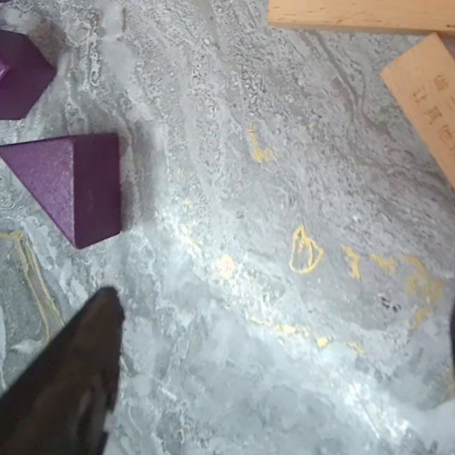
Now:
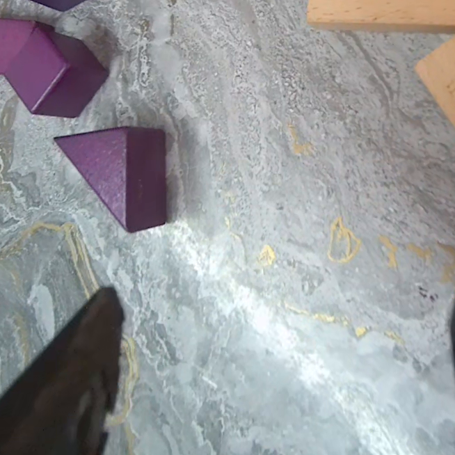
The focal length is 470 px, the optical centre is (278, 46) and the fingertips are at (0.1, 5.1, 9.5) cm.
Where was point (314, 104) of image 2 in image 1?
[276, 108]
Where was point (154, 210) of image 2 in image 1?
[106, 220]
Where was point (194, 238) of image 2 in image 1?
[150, 247]
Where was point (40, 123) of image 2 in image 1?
out of view
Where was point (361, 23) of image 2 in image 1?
[325, 24]
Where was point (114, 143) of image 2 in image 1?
[60, 153]
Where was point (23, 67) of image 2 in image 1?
out of view
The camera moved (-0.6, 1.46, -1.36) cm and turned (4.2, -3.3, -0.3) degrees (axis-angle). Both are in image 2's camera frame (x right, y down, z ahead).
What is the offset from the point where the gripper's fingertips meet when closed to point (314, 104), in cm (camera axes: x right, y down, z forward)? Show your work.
Same point in image 1: (276, 108)
Lens distortion: small
With the camera's turn undone = (276, 108) rotated by (-4.2, 3.3, 0.3) degrees = (303, 144)
Disparity in y = 144 - 104 = 40 px
Pixels from centre = 144 - 46 = 98 px
Depth = (focal length · move down - pixels from centre · move ahead) / disparity = (470 · 1.46 - 98 · (-1.36)) / 40 = (686.2 - (-133.28)) / 40 = 819.48 / 40 = 20.5 cm
Right of the camera = (x - centre x) · depth / focal length = (314 - 278) · 20.5 / 470 = 1.6 cm
Down from the camera = (y - centre y) · depth / focal length = (104 - 46) · 20.5 / 470 = 2.5 cm
Offset = (right, down, depth) - fingertips = (1.6, 2.5, 20.5) - (0.1, 5.1, 9.5) = (1.5, -2.6, 11.0) cm
Between the fingers? no
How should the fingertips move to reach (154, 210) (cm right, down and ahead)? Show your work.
Same point in image 1: (106, 220)
Lens distortion: small
With the camera's turn undone = (106, 220) rotated by (-4.2, 3.3, 0.3) degrees = (130, 256)
Disparity in y = 256 - 210 = 46 px
Pixels from centre = 256 - 46 = 210 px
Depth = (focal length · move down - pixels from centre · move ahead) / disparity = (470 · 1.46 - 210 · (-1.36)) / 46 = (686.2 - (-285.6)) / 46 = 971.8 / 46 = 21.1 cm
Right of the camera ≈ -5.6 cm
Down from the camera ≈ 6.9 cm
Offset = (right, down, depth) - fingertips = (-5.6, 6.9, 21.1) - (0.1, 5.1, 9.5) = (-5.7, 1.8, 11.6) cm
Between the fingers? no
